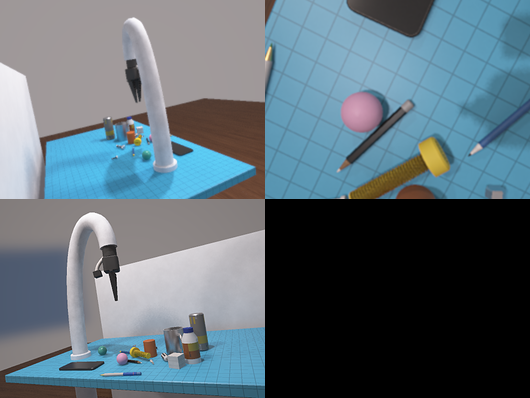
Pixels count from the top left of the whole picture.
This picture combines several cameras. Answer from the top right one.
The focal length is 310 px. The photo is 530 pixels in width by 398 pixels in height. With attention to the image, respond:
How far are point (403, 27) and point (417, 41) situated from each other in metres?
0.021

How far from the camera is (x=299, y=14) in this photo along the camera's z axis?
327 millimetres

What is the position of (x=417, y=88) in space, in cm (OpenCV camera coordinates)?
(2.1, -1.2, 32.3)

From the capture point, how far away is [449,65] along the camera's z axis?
0.317 m

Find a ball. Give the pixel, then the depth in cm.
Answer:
[362,112], 29.2 cm

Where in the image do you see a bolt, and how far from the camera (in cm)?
(403, 173), 30.8 cm

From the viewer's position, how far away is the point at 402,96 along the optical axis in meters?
0.326

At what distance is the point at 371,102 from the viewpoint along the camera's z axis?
0.297 m

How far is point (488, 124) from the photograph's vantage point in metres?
0.320

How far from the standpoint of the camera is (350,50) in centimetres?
32.6

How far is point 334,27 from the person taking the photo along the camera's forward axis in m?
0.325

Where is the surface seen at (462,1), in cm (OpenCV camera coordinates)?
(6.4, -9.7, 30.9)

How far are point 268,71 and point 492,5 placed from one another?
23.3 centimetres

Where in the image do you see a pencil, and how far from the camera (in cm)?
[377, 133], 32.4 cm

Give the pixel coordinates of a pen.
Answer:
(511, 119)

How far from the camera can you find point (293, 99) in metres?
0.338
